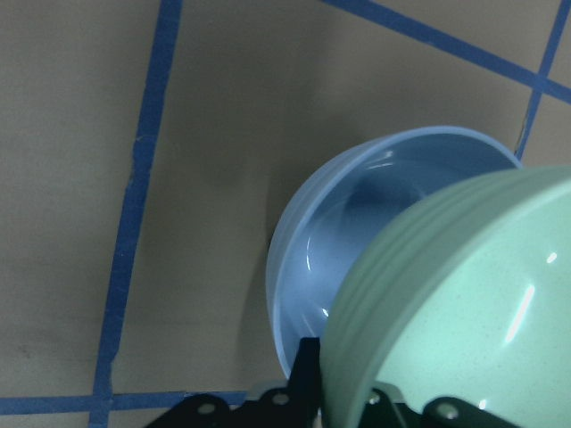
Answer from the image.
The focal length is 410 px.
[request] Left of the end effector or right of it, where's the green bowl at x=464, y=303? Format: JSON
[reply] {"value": "right"}
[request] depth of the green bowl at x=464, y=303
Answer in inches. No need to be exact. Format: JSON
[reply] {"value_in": 7}
